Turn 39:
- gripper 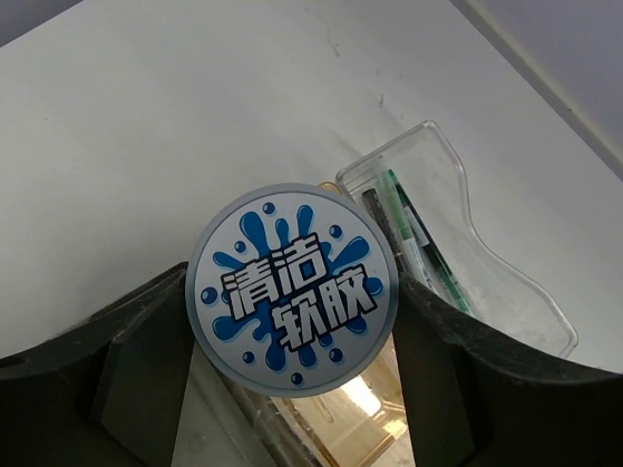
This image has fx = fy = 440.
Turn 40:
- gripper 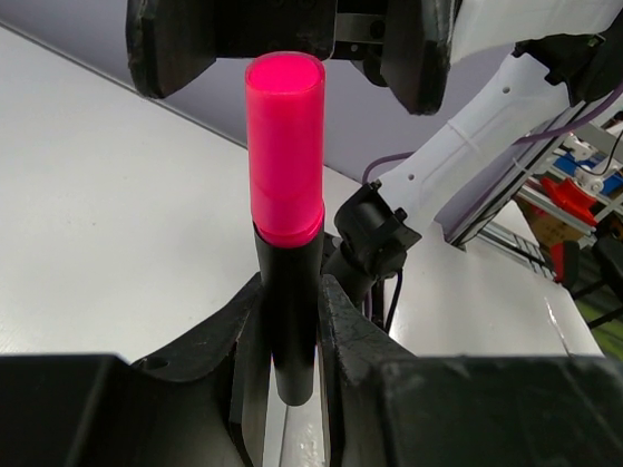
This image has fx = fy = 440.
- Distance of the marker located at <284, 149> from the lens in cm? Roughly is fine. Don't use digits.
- nine centimetres
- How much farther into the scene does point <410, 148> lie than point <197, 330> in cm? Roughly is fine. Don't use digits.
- sixty-six centimetres
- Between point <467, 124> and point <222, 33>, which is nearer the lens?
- point <222, 33>
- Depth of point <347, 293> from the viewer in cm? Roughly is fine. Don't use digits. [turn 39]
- thirteen centimetres
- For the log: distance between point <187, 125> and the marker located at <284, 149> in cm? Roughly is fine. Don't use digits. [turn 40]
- sixty-four centimetres
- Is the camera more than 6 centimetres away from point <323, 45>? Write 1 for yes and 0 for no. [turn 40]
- 1
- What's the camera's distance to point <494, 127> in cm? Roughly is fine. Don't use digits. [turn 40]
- forty-two centimetres
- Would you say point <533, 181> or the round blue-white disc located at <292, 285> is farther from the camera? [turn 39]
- point <533, 181>
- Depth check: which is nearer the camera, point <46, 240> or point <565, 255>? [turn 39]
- point <46, 240>
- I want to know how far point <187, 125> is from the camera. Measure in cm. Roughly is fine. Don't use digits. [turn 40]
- sixty-eight centimetres
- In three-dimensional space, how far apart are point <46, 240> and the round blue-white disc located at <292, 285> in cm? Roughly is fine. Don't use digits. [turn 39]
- eighteen centimetres
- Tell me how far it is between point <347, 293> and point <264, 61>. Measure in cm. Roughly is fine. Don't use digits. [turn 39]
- twenty-three centimetres
